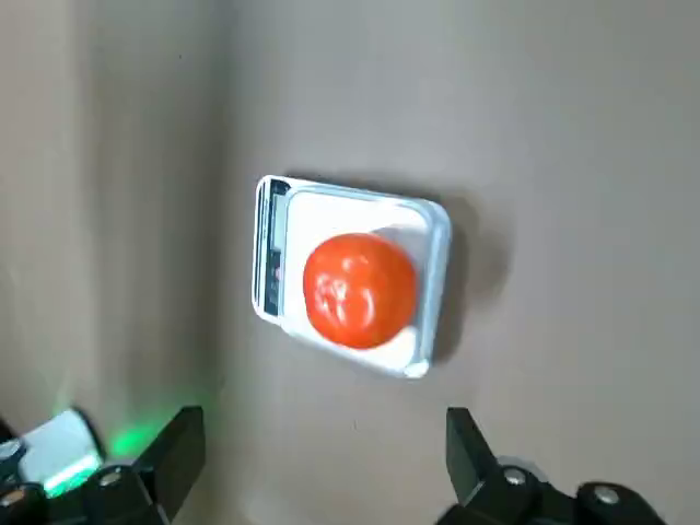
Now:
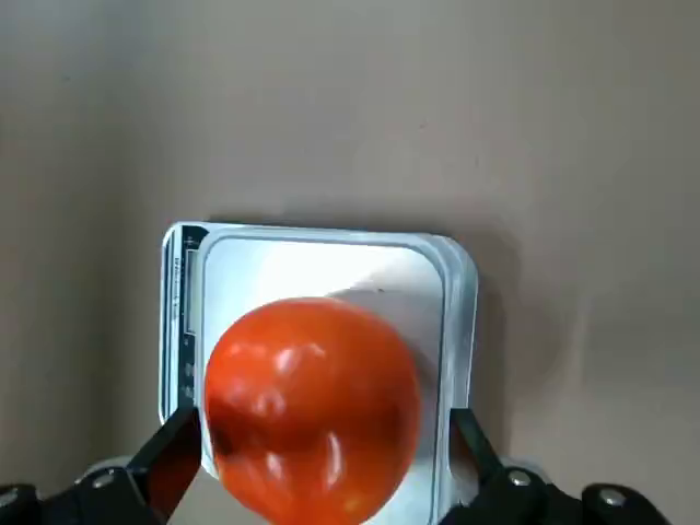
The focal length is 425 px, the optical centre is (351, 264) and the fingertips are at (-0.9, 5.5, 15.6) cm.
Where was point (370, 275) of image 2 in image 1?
[391, 222]
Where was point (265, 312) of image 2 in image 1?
[337, 239]
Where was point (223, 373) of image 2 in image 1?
[315, 269]
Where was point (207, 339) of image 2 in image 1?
[288, 253]
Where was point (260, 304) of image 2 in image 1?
[334, 235]
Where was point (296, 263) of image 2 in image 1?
[347, 211]
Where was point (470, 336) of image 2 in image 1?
[444, 262]
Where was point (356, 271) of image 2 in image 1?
[383, 219]
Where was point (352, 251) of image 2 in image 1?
[380, 207]
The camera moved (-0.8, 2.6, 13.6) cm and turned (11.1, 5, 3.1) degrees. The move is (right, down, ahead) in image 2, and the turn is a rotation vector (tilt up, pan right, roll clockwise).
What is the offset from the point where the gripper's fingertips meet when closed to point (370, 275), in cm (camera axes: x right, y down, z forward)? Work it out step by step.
Same point in image 1: (391, 222)
Lens distortion: small
Corrected for the turn = (391, 222) rotated by (-11.1, -5, -3.1) degrees = (354, 304)
Parallax in y = 304 - 275 = 29 px
Pixels from centre = 304 - 264 = 40 px
Depth = (focal length * move down - pixels from centre * move ahead) / parallax = (425 * 2.6 - 40 * 13.6) / 29 = (1105 - 544) / 29 = 561 / 29 = 19.3 cm
Right of the camera = (x - centre x) * depth / focal length = (370 - 351) * 19.3 / 425 = 0.9 cm
Down from the camera = (y - centre y) * depth / focal length = (275 - 264) * 19.3 / 425 = 0.5 cm
Offset = (right, down, depth) - fingertips = (0.9, 0.5, 19.3) - (-0.9, 5.5, 15.6) = (1.8, -5.0, 3.7) cm
If I closed now, would that point be between the fingertips? no
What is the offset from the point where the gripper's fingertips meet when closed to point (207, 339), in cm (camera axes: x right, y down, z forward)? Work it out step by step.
Same point in image 1: (288, 253)
Lens distortion: small
Corrected for the turn = (288, 253) rotated by (-11.1, -5, -3.1) degrees = (250, 341)
Parallax in x = 250 - 207 = 43 px
Pixels from centre = 250 - 351 = -101 px
Depth = (focal length * move right - pixels from centre * move ahead) / parallax = (425 * (-0.8) - (-101) * 13.6) / 43 = (-340 - (-1373.6)) / 43 = 1033.6 / 43 = 24.0 cm
Right of the camera = (x - centre x) * depth / focal length = (207 - 351) * 24.0 / 425 = -8.1 cm
Down from the camera = (y - centre y) * depth / focal length = (339 - 264) * 24.0 / 425 = 4.2 cm
Offset = (right, down, depth) - fingertips = (-8.1, 4.2, 24.0) - (-0.9, 5.5, 15.6) = (-7.2, -1.3, 8.4) cm
If I closed now, would that point be between the fingertips? no
